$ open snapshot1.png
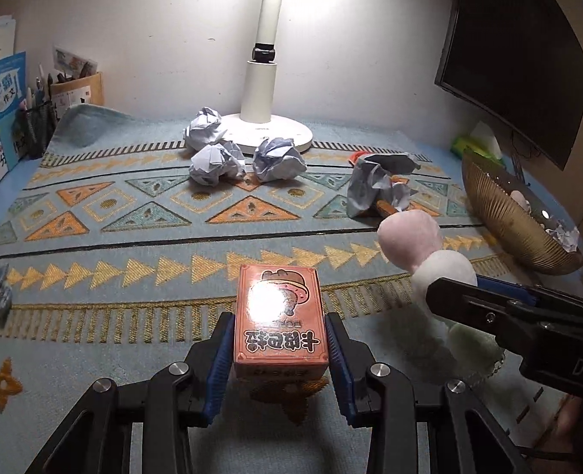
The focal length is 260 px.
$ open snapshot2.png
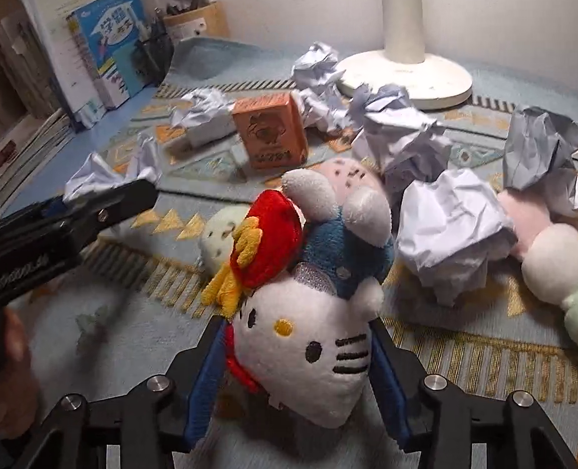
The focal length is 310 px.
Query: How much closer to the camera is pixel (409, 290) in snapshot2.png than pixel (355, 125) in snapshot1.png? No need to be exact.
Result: 0.35m
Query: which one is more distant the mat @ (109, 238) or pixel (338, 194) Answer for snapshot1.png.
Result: pixel (338, 194)
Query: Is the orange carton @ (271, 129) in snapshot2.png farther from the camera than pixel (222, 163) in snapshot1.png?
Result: no
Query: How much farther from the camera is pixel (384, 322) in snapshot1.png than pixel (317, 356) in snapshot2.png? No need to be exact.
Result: 0.08m
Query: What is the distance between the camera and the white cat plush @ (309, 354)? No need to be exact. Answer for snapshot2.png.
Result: roughly 0.09m
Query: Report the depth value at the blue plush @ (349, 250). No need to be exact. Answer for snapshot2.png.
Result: roughly 0.10m
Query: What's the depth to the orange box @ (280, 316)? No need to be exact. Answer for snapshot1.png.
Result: roughly 0.11m
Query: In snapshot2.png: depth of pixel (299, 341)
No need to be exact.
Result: roughly 0.09m
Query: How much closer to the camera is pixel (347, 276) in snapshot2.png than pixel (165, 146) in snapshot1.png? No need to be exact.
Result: 0.23m
